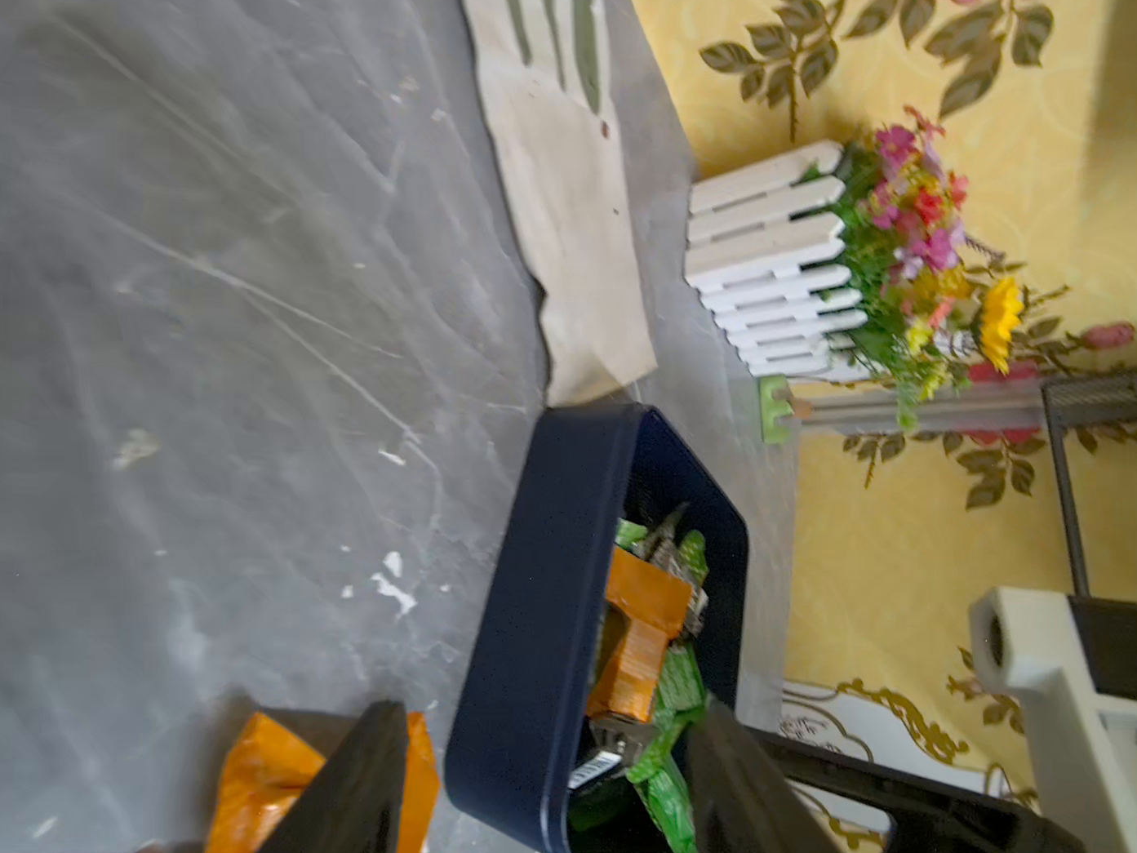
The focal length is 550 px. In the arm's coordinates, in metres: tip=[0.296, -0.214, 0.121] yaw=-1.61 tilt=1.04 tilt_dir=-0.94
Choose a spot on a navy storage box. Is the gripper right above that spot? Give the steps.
Navy storage box: pixel (608, 468)
Going straight down, the gripper lands at: (229, 627)
Offset right in the picture ≈ 0.137 m
Offset up in the picture ≈ 0.047 m
Picture right, in the arm's axes = (cos(yaw), sin(yaw)) = (cos(-1.61), sin(-1.61)) = (-0.039, -0.999)
Picture up, in the arm's axes = (-sin(yaw), cos(yaw)) = (0.999, -0.039)
Move = offset right × picture right + offset up × picture up = 0.137 × (-0.039, -0.999) + 0.047 × (0.999, -0.039) = (0.042, -0.139) m
New position = tip + move = (0.296, -0.214) + (0.042, -0.139) = (0.338, -0.353) m
Length of the move = √(0.042² + (-0.139)²) = 0.145 m
Lined up (within 0.02 m)? 0.145 ≥ 0.02, so no
